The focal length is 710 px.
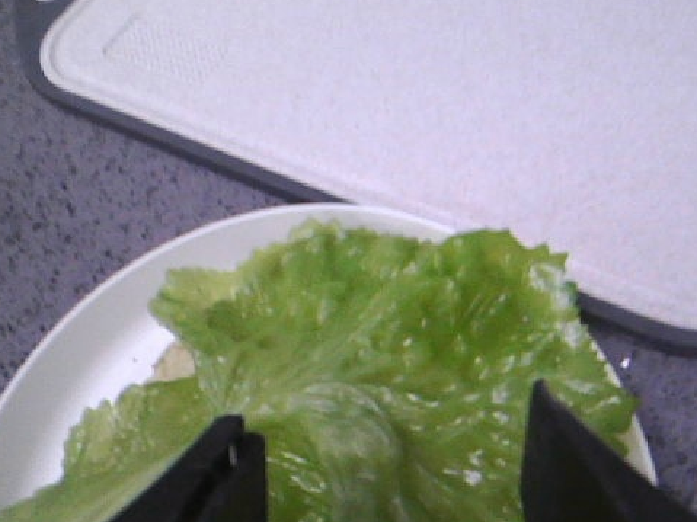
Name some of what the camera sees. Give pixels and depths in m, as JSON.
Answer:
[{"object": "lettuce", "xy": [380, 415], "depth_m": 0.169}]

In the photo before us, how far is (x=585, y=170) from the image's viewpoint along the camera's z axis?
0.241m

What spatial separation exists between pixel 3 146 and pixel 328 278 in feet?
0.548

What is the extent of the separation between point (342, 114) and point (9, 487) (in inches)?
6.44

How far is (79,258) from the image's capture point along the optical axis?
0.261m

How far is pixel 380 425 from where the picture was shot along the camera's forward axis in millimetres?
166

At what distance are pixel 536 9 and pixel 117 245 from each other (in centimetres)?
18.4

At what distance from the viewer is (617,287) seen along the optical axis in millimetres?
216

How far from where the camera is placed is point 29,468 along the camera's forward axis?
0.212 m

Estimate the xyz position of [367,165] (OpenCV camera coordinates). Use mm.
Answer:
(7, -34, 256)

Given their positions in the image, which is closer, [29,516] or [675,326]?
[29,516]

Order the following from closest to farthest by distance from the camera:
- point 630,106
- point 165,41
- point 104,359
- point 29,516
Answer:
1. point 29,516
2. point 104,359
3. point 630,106
4. point 165,41

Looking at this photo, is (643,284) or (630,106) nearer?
(643,284)

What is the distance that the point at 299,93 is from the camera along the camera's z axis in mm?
278

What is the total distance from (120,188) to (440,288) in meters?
0.147

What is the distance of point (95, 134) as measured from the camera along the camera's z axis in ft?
0.956

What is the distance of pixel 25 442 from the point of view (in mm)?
214

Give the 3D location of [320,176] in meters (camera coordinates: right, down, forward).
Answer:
(-0.010, -0.030, 0.257)
